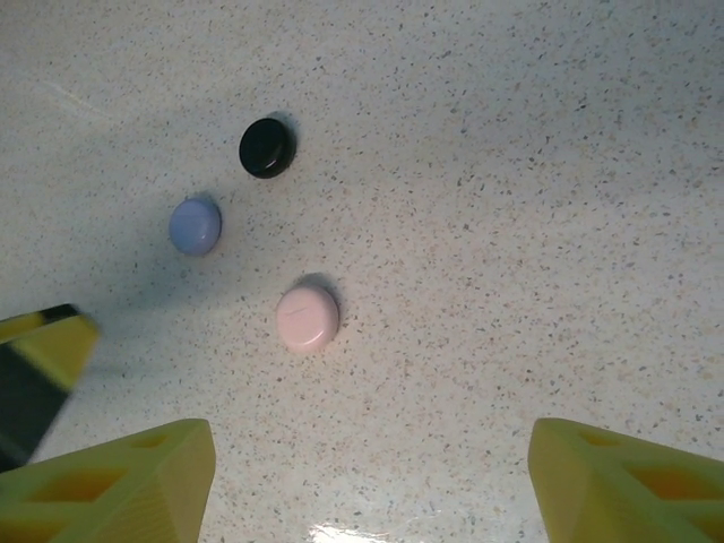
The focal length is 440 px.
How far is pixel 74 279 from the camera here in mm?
462

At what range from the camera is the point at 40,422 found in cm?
20.5

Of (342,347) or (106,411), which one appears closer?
(342,347)

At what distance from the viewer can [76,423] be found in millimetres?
436

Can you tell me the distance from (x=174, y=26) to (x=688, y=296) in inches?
19.51

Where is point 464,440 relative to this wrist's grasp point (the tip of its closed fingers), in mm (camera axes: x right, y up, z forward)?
(63, -70, 188)

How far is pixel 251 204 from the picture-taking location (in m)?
0.374

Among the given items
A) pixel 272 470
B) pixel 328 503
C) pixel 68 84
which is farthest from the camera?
pixel 68 84

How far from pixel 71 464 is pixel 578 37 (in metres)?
0.334

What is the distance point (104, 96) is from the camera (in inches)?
18.75

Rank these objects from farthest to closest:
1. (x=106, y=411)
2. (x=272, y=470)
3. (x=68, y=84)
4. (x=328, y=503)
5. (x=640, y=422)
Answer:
(x=68, y=84)
(x=106, y=411)
(x=272, y=470)
(x=328, y=503)
(x=640, y=422)

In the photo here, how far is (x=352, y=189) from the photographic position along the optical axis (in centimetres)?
33.6

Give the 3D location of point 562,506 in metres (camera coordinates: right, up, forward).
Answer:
(0.036, -0.042, 0.079)

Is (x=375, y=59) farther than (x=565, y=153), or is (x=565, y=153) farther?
(x=375, y=59)

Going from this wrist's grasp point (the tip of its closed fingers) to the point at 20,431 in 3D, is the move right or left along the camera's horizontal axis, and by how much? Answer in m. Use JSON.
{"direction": "left", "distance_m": 0.158}

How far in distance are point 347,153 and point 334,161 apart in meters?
0.013

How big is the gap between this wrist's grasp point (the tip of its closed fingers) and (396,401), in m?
0.216

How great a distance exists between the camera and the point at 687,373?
0.237m

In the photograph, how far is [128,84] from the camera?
0.462 meters

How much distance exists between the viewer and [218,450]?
1.178ft

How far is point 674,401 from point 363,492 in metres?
0.199

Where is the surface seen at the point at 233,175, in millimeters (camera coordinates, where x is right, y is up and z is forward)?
(-114, 88, 387)

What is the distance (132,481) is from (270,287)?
11.58 inches

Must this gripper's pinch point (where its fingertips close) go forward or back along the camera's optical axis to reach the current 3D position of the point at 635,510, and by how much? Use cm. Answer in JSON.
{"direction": "back", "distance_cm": 3.4}

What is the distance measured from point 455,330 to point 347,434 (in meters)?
0.107

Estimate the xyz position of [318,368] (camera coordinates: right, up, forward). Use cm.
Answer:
(-3.4, -6.9, 33.0)

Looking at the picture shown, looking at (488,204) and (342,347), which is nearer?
(488,204)
